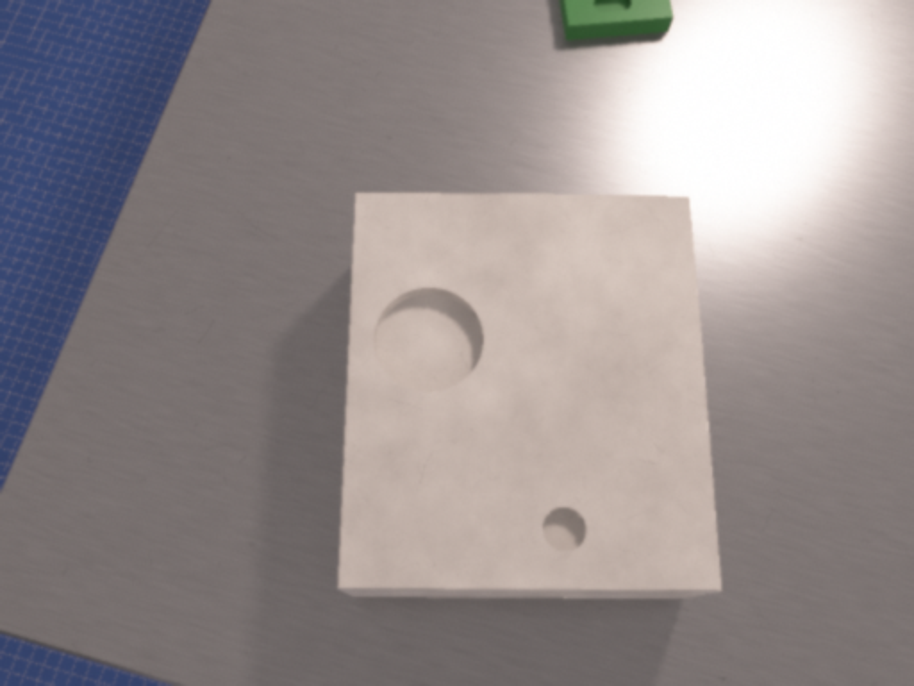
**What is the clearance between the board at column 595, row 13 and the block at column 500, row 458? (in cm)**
14.4

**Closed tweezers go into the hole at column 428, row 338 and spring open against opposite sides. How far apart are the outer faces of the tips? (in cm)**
5.3

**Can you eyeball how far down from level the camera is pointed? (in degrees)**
72

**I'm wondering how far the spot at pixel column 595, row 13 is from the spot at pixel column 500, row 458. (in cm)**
30.2

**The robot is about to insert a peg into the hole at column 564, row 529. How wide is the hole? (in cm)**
2.0

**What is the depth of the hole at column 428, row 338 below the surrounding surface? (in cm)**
0.9

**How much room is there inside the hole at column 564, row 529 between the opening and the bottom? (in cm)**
0.7

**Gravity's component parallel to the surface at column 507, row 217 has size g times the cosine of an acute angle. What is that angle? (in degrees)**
90

